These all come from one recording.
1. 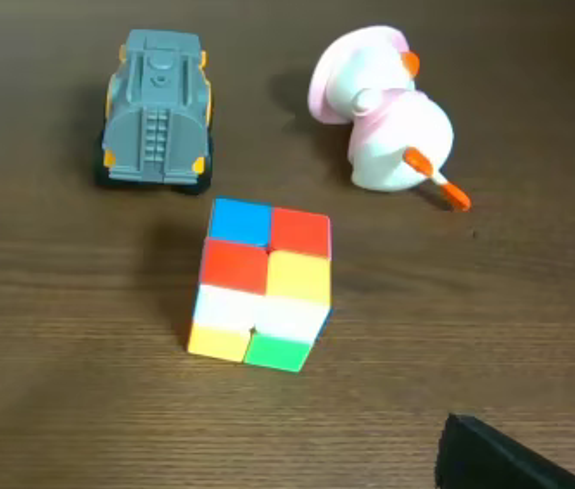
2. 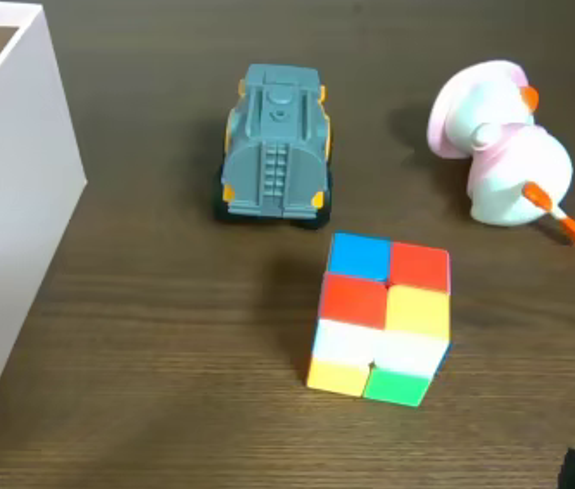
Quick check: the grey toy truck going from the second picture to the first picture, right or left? Left.
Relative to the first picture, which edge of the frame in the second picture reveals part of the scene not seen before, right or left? Left.
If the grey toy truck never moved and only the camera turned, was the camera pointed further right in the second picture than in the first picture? No.
